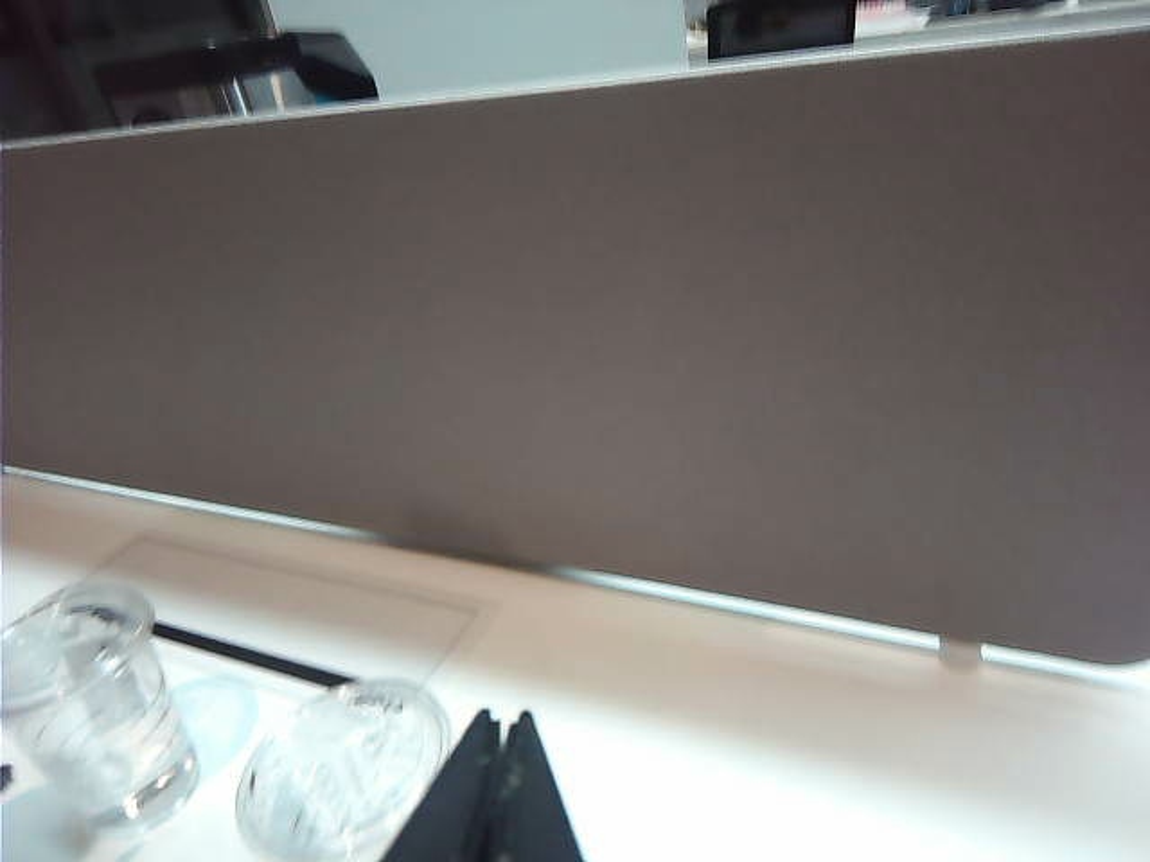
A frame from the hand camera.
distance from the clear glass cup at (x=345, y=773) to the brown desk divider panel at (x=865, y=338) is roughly 319 mm
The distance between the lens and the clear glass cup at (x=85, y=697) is 433 mm.
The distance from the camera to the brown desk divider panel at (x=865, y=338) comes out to 410 mm.
